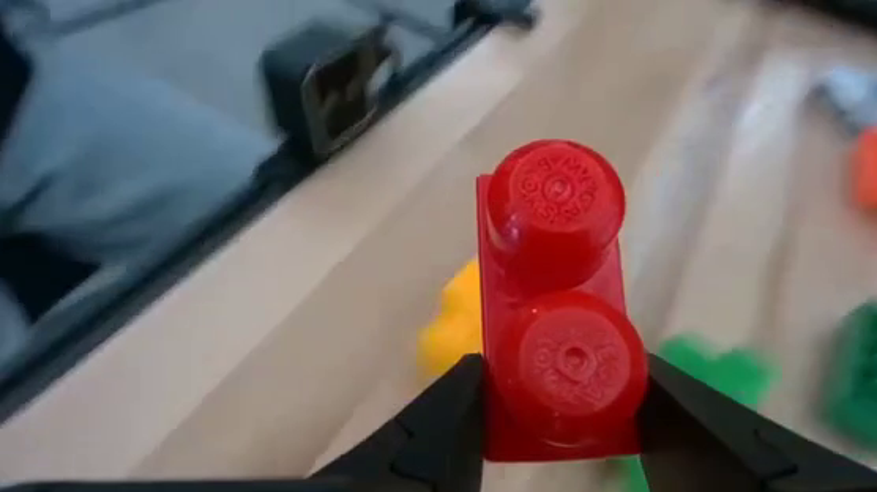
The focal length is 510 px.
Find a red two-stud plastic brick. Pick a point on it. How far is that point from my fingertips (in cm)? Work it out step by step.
Where the fingertips would meet: at (556, 373), depth ~ 10.9 cm
Red two-stud plastic brick: at (562, 341), depth ~ 8.6 cm
Ahead = object depth - fingertip depth = 8.6 - 10.9 = -2.3 cm
Right of the fingertips ~ -0.1 cm
Down from the fingertips ~ -0.9 cm
Total distance = sqrt(ahead**2 + right**2 + down**2) = sqrt((-2.3)**2 + (-0.1)**2 + (-0.9)**2) = 2.5 cm
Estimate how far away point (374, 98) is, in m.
0.266
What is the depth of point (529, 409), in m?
0.084
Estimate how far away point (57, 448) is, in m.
0.161
